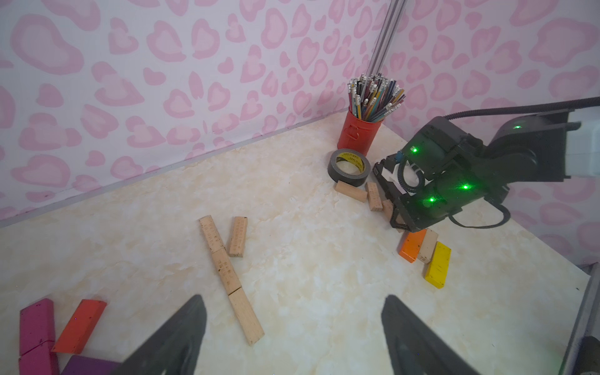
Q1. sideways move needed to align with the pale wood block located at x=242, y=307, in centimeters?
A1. left 8.1

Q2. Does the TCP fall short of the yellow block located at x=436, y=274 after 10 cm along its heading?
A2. yep

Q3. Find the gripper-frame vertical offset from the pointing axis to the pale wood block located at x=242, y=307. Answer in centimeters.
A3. down 22.2

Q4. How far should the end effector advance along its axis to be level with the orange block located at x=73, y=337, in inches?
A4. 4.1

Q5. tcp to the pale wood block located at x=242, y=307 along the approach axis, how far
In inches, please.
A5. 6.0

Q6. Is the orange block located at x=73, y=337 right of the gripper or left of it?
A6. left

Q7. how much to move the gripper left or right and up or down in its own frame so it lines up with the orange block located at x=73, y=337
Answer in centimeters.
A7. left 29.9 / down 21.4

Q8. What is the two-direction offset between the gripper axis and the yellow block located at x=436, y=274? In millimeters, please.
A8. right 271 / down 232

